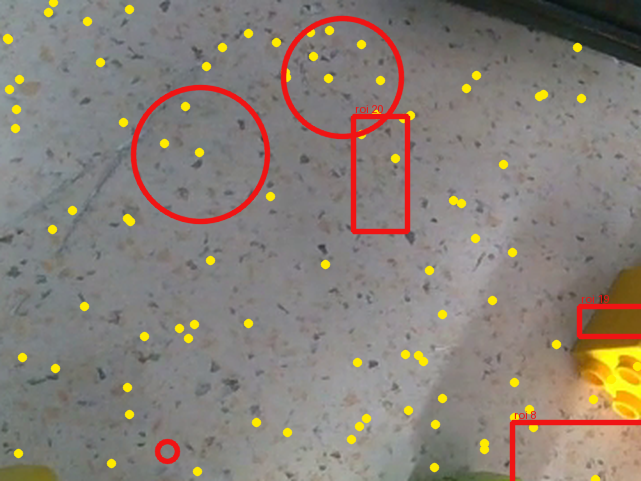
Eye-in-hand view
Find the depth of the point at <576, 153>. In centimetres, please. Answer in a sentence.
From where the picture was taken, the point at <576, 153> is about 23.3 cm away.

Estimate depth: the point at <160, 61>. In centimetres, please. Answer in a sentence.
The depth of the point at <160, 61> is 19.4 cm.

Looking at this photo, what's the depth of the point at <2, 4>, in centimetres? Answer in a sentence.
Along the camera's viewing axis, the point at <2, 4> is 18.5 cm out.

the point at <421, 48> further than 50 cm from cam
no

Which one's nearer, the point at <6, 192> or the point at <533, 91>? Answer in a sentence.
In the comparison between the point at <6, 192> and the point at <533, 91>, the closer to the camera is the point at <6, 192>.

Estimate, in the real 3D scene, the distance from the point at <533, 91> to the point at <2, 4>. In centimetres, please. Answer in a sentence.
The vector from the point at <533, 91> to the point at <2, 4> has a length of 16.1 cm.

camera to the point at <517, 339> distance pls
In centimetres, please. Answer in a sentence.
The camera sees the point at <517, 339> at a depth of 21.2 cm.

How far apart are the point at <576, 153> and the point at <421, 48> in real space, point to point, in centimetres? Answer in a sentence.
The segment joining the point at <576, 153> and the point at <421, 48> has a length of 6.5 cm.

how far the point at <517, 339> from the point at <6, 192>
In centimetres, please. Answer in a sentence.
In the real scene, the point at <517, 339> and the point at <6, 192> are separated by 14.9 cm, point to point.

